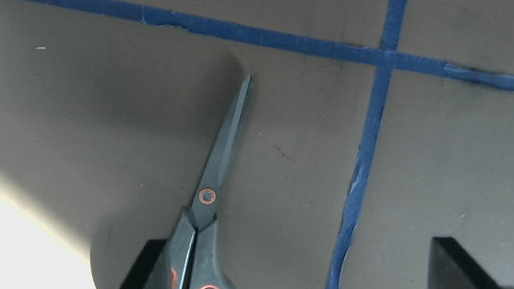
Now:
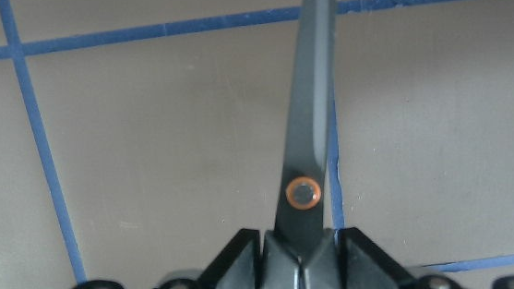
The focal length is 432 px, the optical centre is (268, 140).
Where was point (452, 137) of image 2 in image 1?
out of view
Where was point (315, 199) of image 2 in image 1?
moved
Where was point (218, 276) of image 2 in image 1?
on the gripper
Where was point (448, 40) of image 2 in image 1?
out of view
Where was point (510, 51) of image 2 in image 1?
out of view
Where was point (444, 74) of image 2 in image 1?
out of view
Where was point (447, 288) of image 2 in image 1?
on the gripper
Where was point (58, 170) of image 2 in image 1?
out of view
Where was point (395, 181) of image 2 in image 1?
out of view
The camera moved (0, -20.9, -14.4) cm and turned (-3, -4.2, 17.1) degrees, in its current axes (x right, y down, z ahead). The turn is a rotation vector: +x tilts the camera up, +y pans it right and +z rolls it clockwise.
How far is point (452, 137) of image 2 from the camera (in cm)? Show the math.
Same point in image 1: out of view, so can't triangulate
Depth by eye ≈ 35.6 cm
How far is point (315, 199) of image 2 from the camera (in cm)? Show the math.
Same point in image 1: it moved, so can't triangulate
Depth by eye ≈ 13.6 cm
